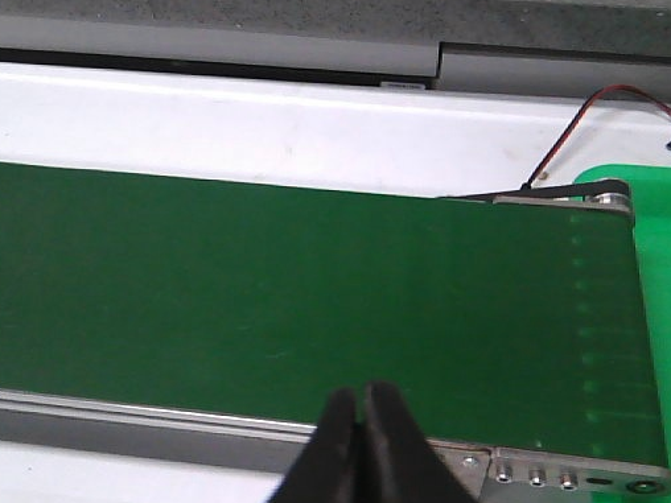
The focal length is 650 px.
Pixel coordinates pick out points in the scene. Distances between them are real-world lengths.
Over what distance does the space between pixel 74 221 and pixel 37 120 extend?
0.664ft

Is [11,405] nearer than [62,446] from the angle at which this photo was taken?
Yes

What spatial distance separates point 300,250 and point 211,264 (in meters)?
0.049

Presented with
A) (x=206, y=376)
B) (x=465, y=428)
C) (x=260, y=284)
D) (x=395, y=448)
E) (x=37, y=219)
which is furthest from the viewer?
(x=37, y=219)

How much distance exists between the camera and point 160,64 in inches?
22.85

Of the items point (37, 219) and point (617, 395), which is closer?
point (617, 395)

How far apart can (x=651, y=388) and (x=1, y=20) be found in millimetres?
565

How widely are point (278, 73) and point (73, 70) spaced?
0.179 m

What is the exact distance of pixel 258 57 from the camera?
0.558m

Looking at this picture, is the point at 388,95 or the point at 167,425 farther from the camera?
the point at 388,95

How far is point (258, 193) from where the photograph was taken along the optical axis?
0.391 m

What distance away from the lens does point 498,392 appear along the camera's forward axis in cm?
30.6

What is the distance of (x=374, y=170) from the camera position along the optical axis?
0.492 meters

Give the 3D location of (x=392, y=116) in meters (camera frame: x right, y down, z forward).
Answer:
(0.047, -0.109, 0.528)

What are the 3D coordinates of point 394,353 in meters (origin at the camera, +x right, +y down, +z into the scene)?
(0.029, 0.051, 0.322)

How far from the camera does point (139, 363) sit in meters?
0.325

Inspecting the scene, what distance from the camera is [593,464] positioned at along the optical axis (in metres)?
0.282

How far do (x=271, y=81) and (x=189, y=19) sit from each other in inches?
3.22

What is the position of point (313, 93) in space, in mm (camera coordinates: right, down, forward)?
(-18, -133, 551)

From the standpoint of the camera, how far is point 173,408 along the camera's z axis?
1.021 ft

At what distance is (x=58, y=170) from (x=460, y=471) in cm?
29.4

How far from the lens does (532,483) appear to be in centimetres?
29.2

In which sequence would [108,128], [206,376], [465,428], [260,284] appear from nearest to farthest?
1. [465,428]
2. [206,376]
3. [260,284]
4. [108,128]
